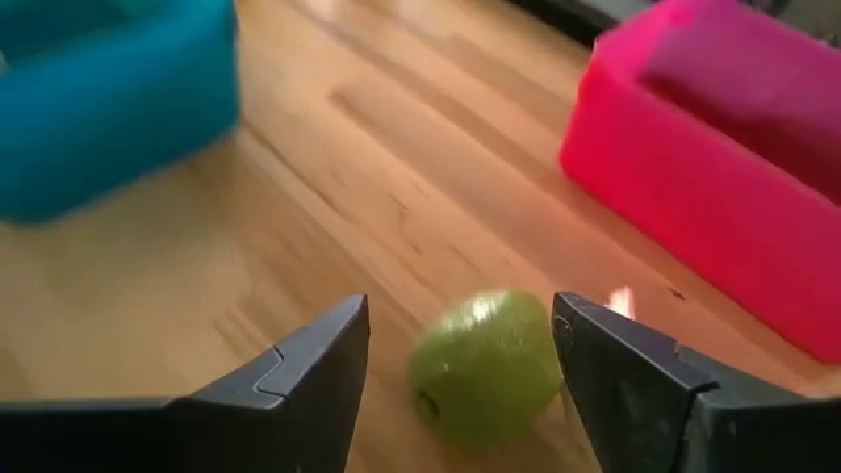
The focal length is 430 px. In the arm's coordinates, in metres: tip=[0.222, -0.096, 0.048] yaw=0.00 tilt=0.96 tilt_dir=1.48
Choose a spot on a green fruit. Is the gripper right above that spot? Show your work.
Green fruit: at (484, 364)
Spot straight below the gripper: (449, 349)
Error right in the image ≈ 0.011 m
Error up in the image ≈ -0.005 m
Image right, in the arm's axes = (cos(yaw), sin(yaw)) = (cos(0.00), sin(0.00)) = (1.000, 0.000)
Image up, in the arm's axes = (-sin(yaw), cos(yaw)) = (0.000, 1.000)
Move = error right × image right + error up × image up = 0.011 × (1.000, 0.000) + (-0.005) × (0.000, 1.000) = (0.011, -0.005) m
Target = tip + move = (0.222, -0.096) + (0.011, -0.005) = (0.233, -0.101) m
Length of the move = √(0.011² + (-0.005)²) = 0.012 m
Lined up (within 0.02 m)? 0.012 < 0.02, so yes
